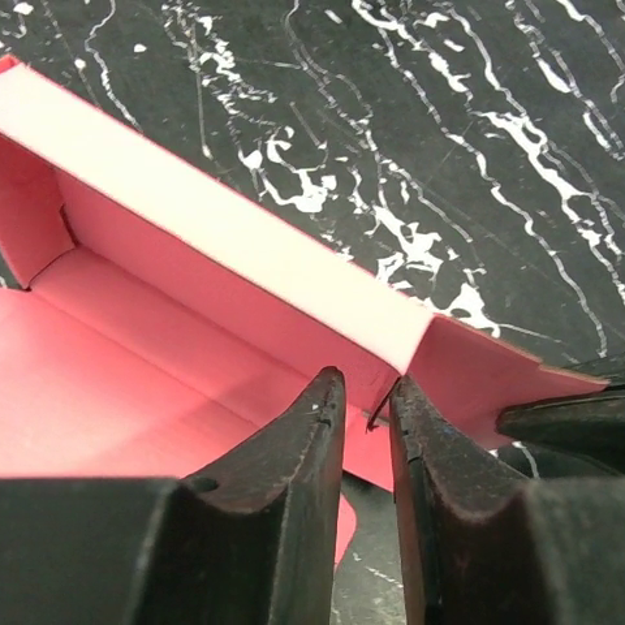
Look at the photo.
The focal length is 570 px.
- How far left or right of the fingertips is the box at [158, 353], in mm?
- 72mm to the left
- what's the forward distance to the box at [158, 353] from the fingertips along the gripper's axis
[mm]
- approx. 33mm
